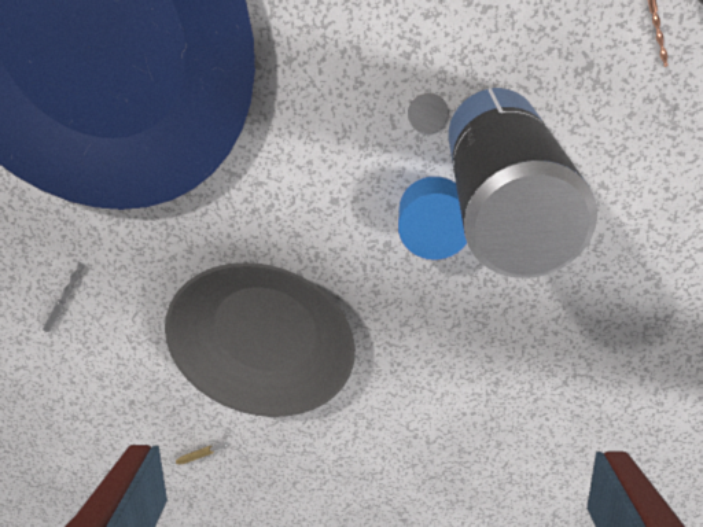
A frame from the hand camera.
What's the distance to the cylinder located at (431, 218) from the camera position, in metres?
Around 0.345 m
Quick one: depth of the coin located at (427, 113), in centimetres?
Around 34.1 cm
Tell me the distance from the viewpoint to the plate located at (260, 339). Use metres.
Around 0.437 m
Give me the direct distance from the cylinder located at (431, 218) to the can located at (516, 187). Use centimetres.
Around 12.5 cm
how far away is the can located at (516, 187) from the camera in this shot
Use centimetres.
Around 22.1 cm
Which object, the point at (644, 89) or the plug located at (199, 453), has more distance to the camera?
The plug located at (199, 453)
